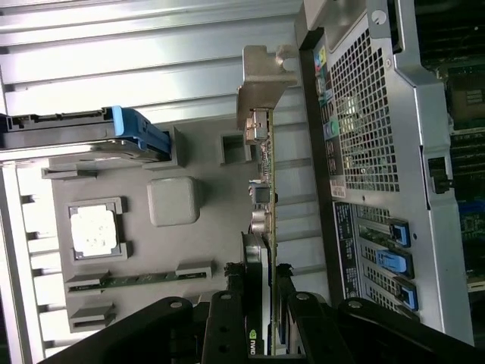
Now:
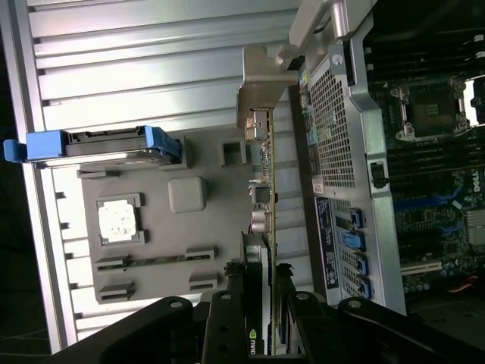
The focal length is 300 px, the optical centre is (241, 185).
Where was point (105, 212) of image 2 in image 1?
[79, 220]
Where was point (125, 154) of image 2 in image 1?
[88, 146]
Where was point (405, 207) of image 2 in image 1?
hidden
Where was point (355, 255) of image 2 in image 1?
[395, 280]
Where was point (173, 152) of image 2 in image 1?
[160, 147]
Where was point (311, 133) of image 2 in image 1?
[329, 124]
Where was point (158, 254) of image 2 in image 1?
[144, 270]
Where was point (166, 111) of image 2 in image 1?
[155, 99]
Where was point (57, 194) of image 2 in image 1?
[24, 198]
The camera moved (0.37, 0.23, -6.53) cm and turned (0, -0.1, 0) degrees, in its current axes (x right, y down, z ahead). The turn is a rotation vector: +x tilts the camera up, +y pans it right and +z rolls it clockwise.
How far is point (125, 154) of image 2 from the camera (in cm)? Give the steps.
Match in image 1: (88, 146)
Lens distortion: small
Corrected for the turn = (88, 146) rotated by (0, 0.1, 0) degrees = (89, 146)
Parallax in x = 89 - 125 = -36 px
Pixels from centre = 89 - 241 = -152 px
Depth = (focal length * move right - pixels from centre * move ahead) / parallax = (300 * 0.37 - (-152) * (-6.53)) / (-36) = (111 - 992.56) / (-36) = -881.56 / (-36) = 24.5 cm
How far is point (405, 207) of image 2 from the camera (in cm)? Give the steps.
Match in image 1: hidden, so can't triangulate
Depth by eye ≈ 38.0 cm
